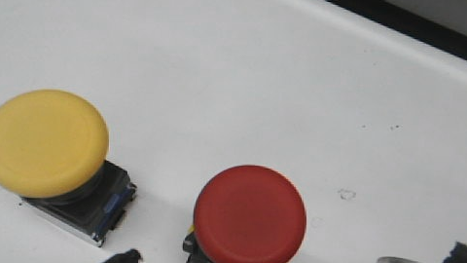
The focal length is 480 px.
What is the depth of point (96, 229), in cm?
19.9
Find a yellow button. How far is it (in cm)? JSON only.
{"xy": [46, 137], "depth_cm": 15.7}
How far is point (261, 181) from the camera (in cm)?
16.6
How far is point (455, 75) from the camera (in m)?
0.295
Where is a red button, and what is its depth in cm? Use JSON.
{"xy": [249, 210], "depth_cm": 16.1}
